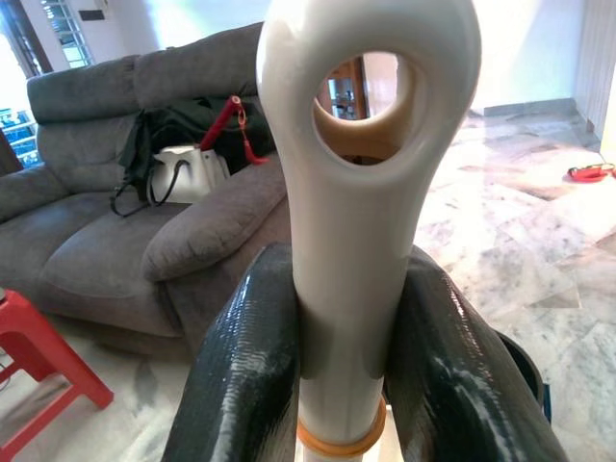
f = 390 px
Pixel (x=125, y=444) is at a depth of 101.9 cm.
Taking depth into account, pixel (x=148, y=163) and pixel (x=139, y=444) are 79.4 cm apart.
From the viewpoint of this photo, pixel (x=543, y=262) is 131.6 cm away.
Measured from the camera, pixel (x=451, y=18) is 5.9 cm away.
